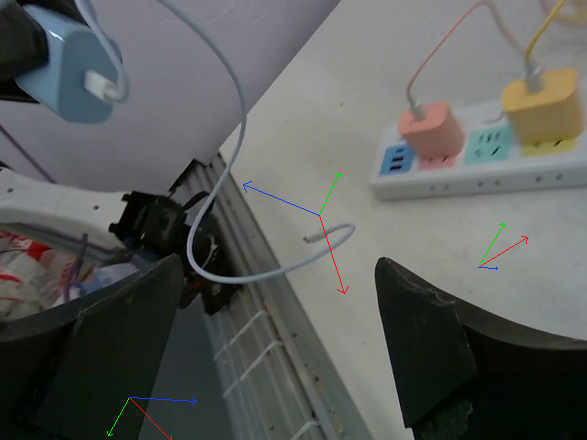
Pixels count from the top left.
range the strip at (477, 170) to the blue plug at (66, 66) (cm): 28.5
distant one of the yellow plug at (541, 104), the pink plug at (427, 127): pink plug
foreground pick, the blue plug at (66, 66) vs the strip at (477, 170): blue plug
